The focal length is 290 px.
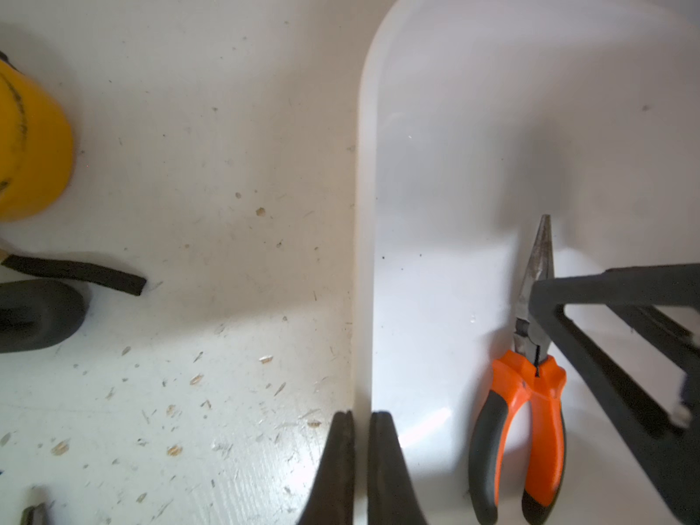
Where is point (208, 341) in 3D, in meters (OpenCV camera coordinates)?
(-0.067, 0.035, 0.143)

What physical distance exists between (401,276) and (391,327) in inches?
1.01

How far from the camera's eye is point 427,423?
0.160 meters

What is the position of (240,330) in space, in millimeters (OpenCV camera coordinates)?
(-52, 31, 145)

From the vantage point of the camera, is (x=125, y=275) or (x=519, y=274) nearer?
(x=125, y=275)

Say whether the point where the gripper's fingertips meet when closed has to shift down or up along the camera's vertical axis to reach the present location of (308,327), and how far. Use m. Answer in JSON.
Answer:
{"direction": "up", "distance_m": 0.019}

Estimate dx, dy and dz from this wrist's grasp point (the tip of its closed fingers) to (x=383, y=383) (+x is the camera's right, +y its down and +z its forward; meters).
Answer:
(0.013, 0.010, 0.059)

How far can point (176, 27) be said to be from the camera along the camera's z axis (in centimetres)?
13.6

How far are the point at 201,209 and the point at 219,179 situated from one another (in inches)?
0.62

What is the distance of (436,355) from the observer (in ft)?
0.515

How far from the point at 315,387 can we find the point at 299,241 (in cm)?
7.1

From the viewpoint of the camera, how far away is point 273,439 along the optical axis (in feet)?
0.494

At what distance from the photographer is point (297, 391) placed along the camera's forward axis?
15.1 centimetres

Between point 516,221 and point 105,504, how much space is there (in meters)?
0.238

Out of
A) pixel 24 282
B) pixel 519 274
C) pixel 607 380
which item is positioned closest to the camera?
pixel 607 380

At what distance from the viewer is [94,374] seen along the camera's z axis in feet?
0.444

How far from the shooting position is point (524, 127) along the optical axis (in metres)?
0.152

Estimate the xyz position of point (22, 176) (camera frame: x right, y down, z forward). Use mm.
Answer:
(-116, -28, 109)

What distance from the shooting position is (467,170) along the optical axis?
15.0cm

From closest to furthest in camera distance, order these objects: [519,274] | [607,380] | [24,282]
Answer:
[607,380] < [24,282] < [519,274]

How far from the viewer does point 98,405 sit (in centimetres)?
13.6

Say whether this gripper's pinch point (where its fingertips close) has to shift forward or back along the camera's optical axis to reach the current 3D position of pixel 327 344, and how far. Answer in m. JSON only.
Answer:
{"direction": "forward", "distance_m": 0.057}

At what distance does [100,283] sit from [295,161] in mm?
98

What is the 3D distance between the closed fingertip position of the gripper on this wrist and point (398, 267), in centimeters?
7.5

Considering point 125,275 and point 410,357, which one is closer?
point 125,275

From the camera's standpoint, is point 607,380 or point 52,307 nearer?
point 607,380

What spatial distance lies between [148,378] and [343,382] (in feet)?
0.297
